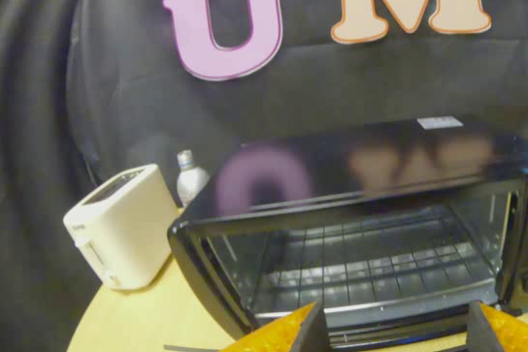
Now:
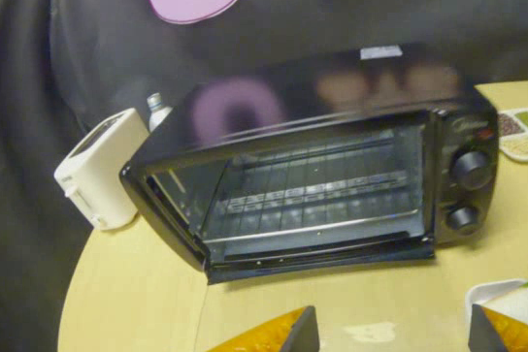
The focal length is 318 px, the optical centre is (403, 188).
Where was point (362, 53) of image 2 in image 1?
[422, 123]
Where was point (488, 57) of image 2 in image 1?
[518, 128]
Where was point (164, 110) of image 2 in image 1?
[195, 170]
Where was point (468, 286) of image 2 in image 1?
out of view
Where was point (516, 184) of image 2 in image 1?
out of view
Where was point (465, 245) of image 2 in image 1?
out of view
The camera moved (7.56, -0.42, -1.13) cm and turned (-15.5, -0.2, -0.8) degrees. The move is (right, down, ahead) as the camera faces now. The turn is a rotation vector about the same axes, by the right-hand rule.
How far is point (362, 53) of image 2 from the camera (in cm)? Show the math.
In image 1: (422, 123)
Lens distortion: too large to triangulate
Depth ≈ 36.8 cm
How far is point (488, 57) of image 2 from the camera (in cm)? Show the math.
In image 1: (518, 128)
Lens distortion: too large to triangulate
Depth ≈ 68.3 cm
